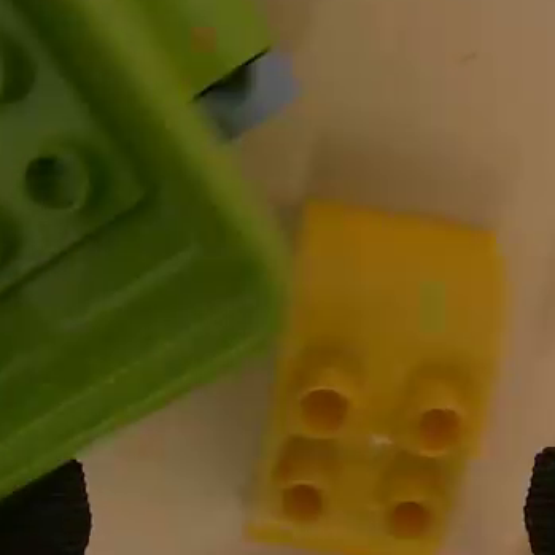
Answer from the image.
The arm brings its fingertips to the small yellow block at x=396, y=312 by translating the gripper 1.3 centimetres right, 2.5 centimetres up and 1.1 centimetres forward.
